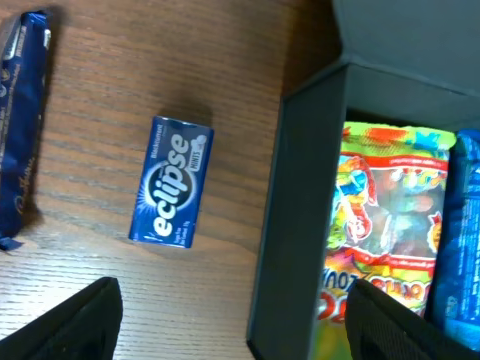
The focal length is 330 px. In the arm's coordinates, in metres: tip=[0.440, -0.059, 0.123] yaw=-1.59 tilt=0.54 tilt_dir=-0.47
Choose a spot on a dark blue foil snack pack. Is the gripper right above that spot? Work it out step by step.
Dark blue foil snack pack: at (3, 154)
Where the gripper would land: (185, 239)
Offset right in the image ≈ -0.099 m
Offset up in the image ≈ 0.048 m
Image right, in the arm's axes = (cos(yaw), sin(yaw)) = (cos(-1.59), sin(-1.59)) = (-0.019, -1.000)
Image up, in the arm's axes = (-sin(yaw), cos(yaw)) = (1.000, -0.019)
Move = offset right × image right + offset up × image up = -0.099 × (-0.019, -1.000) + 0.048 × (1.000, -0.019) = (0.050, 0.098) m
Target = tip + move = (0.440, -0.059) + (0.050, 0.098) = (0.490, 0.039) m
Distance to move = √(0.050² + 0.098²) = 0.110 m
Lined up (within 0.02 m)? 0.110 ≥ 0.02, so no
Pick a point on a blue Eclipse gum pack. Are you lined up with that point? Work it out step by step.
Blue Eclipse gum pack: at (179, 148)
Where the gripper would land: (185, 239)
Offset right in the image ≈ -0.004 m
Offset up in the image ≈ 0.056 m
Image right, in the arm's axes = (cos(yaw), sin(yaw)) = (cos(-1.59), sin(-1.59)) = (-0.019, -1.000)
Image up, in the arm's axes = (-sin(yaw), cos(yaw)) = (1.000, -0.019)
Move = offset right × image right + offset up × image up = -0.004 × (-0.019, -1.000) + 0.056 × (1.000, -0.019) = (0.056, 0.003) m
Target = tip + move = (0.440, -0.059) + (0.056, 0.003) = (0.496, -0.056) m
Distance to move = √(0.056² + 0.003²) = 0.056 m
Lined up (within 0.02 m)? 0.056 ≥ 0.02, so no
